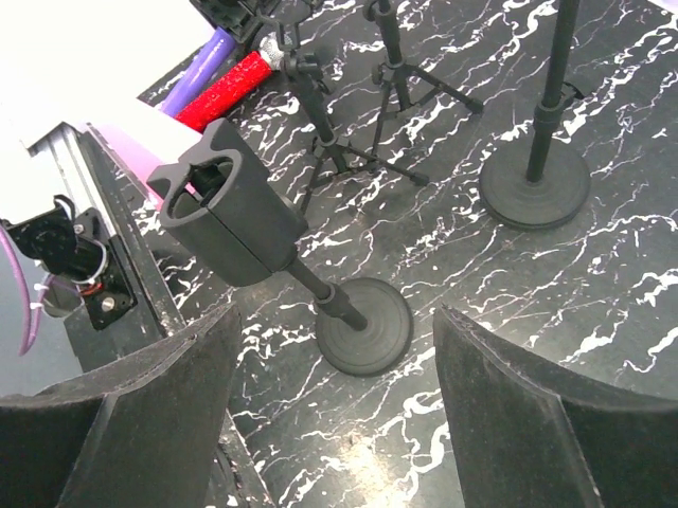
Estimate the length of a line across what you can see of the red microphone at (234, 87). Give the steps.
Real size ~ 3.8 cm
Endpoints: (224, 76), (242, 96)
Size in the image = sqrt((242 - 224)**2 + (96 - 76)**2) = 27 px
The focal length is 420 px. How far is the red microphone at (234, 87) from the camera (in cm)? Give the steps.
Depth = focal length * real size / size in the image = 420 * 3.8 / 27 = 59.1 cm
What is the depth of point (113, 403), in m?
0.067
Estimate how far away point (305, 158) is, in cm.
56.7
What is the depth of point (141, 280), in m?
0.582
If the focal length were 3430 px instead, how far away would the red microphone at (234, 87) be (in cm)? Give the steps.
Depth = focal length * real size / size in the image = 3430 * 3.8 / 27 = 482.7 cm
